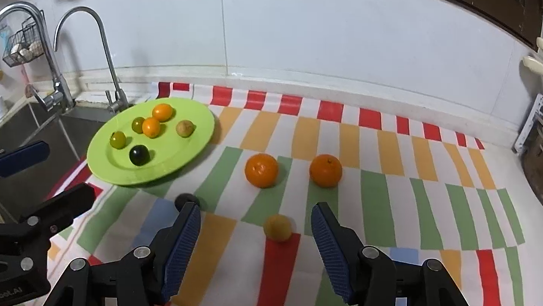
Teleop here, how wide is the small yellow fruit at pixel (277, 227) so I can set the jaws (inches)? The small yellow fruit at pixel (277, 227) measures 1.2 inches across.
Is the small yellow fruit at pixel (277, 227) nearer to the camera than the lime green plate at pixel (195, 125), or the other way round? The nearer to the camera, of the lime green plate at pixel (195, 125) and the small yellow fruit at pixel (277, 227), is the small yellow fruit.
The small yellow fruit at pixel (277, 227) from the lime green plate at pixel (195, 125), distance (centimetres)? The small yellow fruit at pixel (277, 227) and the lime green plate at pixel (195, 125) are 21.9 centimetres apart.
